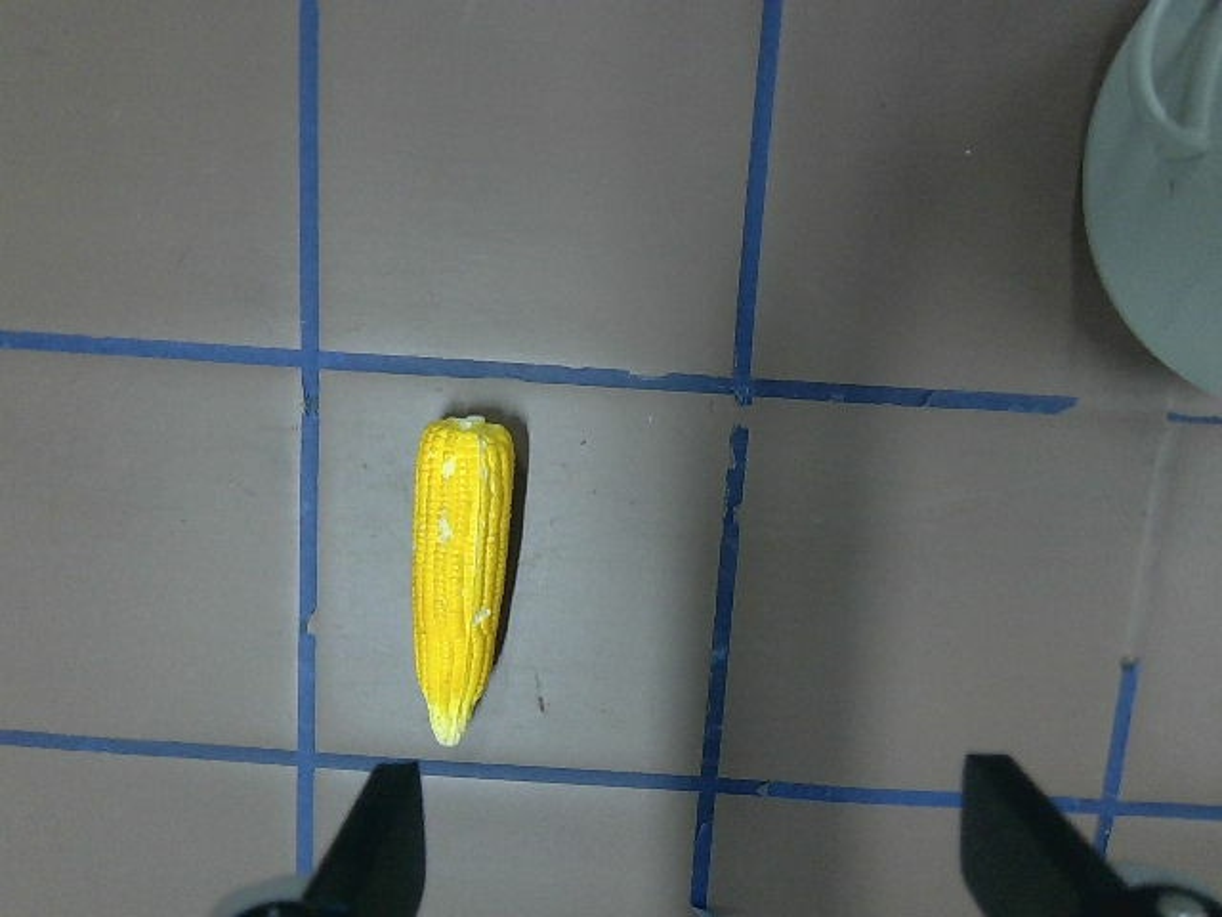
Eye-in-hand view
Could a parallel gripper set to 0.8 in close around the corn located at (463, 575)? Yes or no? no
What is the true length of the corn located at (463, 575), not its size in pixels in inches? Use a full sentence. Tip to tip, the corn located at (463, 575) measures about 7.0 in.
